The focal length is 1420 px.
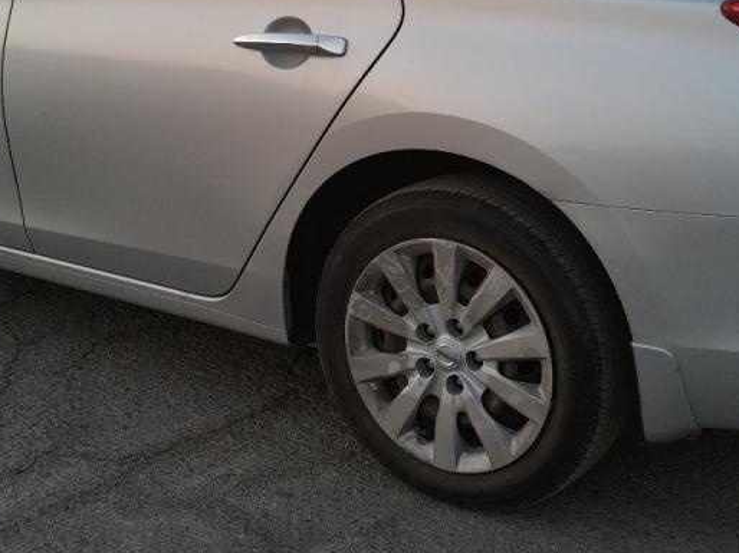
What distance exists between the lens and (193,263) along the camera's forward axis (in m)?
3.27

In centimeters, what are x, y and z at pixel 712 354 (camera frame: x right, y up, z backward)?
(62, -14, -262)

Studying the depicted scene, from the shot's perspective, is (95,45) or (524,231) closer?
(524,231)

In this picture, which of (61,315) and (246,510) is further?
(61,315)

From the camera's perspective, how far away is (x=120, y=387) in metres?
3.68

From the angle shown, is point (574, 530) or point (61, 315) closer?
point (574, 530)

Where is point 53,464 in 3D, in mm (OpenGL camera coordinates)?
(-714, -422, -3282)

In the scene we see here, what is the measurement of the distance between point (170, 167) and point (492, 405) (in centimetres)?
90

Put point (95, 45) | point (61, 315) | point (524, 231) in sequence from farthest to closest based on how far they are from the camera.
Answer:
point (61, 315) > point (95, 45) > point (524, 231)

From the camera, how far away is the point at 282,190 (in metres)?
3.03

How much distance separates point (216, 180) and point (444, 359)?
2.14 feet

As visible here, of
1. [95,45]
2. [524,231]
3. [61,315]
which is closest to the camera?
[524,231]

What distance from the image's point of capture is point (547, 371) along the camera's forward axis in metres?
2.80

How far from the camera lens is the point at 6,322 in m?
4.08

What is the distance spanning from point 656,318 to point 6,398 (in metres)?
1.75

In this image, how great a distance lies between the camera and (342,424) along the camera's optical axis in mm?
3489

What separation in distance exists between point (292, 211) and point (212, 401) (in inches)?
29.9

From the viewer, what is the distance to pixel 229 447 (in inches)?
133

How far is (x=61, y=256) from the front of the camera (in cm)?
353

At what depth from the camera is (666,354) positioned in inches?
105

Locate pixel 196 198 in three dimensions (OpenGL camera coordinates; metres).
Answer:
(-0.39, 0.17, -3.18)

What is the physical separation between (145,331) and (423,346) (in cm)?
130

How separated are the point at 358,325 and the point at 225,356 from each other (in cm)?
91
